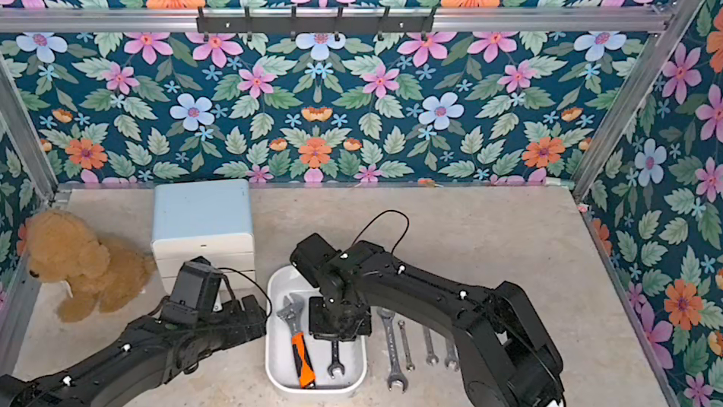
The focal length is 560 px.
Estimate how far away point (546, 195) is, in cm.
121.9
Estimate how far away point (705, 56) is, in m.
0.91
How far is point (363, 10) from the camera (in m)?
0.96
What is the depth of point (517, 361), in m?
0.58
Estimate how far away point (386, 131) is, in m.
1.16
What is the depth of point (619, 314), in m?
1.03
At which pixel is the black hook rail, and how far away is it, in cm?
(249, 25), 93.7 cm
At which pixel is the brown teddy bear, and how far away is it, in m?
(96, 271), 0.921 m
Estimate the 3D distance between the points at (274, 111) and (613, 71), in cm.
64.7
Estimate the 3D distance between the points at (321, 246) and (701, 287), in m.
0.65
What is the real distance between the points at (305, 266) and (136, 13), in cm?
52.3
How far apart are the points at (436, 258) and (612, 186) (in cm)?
40.5
